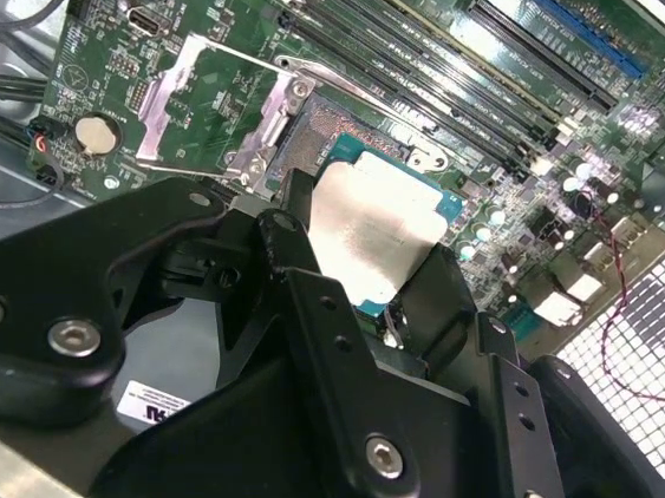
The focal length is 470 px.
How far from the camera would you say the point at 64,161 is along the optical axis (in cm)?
25.3

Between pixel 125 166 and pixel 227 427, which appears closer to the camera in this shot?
pixel 227 427

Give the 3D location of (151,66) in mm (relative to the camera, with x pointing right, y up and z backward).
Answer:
(-88, 89, -228)

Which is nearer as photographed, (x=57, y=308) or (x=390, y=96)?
(x=57, y=308)

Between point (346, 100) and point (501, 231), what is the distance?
120 mm

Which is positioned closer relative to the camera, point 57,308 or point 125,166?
point 57,308

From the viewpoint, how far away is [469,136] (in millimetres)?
244

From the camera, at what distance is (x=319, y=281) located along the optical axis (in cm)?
9.1

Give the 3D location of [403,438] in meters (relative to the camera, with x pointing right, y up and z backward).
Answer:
(0.010, -0.027, -0.066)

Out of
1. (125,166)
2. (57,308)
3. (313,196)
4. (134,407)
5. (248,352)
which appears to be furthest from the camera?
(125,166)

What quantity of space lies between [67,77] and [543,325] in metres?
0.301

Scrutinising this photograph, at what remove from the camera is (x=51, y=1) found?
211 mm

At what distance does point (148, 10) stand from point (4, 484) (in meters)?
0.211

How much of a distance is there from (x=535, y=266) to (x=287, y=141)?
16.7 centimetres

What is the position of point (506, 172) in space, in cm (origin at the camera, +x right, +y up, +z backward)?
(9.5, 4.2, -25.5)

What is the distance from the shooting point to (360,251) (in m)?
0.150

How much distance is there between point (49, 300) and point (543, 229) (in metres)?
0.255

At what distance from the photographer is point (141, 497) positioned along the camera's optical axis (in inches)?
2.00

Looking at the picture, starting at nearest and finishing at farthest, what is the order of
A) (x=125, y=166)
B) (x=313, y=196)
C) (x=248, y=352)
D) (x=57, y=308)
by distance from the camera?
(x=57, y=308) < (x=248, y=352) < (x=313, y=196) < (x=125, y=166)

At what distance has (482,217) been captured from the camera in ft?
0.881

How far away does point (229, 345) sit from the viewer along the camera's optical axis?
0.347 feet

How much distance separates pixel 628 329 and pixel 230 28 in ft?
0.818

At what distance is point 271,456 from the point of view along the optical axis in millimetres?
62
